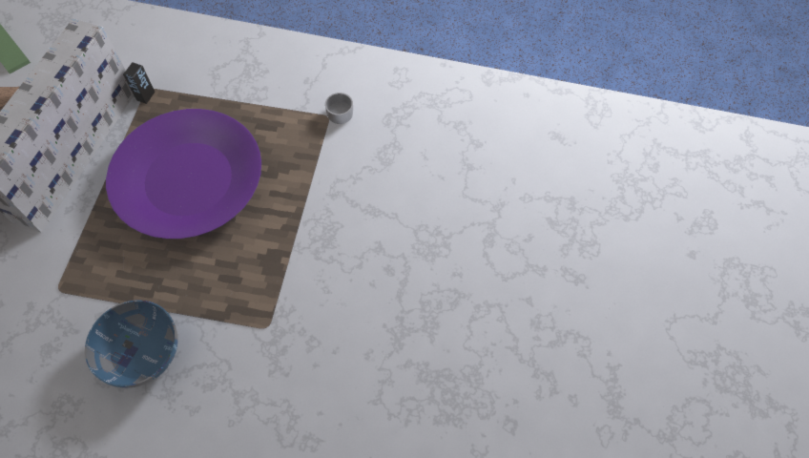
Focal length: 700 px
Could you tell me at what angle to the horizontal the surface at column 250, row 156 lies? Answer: 29°.
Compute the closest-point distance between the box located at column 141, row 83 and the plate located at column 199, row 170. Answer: 4.7 centimetres.
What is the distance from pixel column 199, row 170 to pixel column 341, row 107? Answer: 20.9 centimetres.
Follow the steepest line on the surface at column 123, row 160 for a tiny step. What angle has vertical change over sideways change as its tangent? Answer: 28°.
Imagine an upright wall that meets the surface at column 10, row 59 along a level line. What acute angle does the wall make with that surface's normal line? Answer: 0°.
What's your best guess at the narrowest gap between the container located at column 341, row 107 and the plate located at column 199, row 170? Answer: 10.5 centimetres.
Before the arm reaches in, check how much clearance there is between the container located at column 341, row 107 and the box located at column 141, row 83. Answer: 24.5 centimetres.
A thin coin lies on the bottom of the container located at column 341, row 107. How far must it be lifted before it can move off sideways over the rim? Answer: 1.7 centimetres.
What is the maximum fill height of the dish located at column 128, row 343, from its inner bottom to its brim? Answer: 3.1 centimetres.
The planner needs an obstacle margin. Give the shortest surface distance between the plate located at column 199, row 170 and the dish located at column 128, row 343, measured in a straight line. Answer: 8.5 centimetres.
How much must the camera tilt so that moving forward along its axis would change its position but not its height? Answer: 62°.
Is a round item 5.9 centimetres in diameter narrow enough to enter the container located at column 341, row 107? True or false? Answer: False.
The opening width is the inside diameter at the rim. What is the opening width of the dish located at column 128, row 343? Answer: 9.7 centimetres.
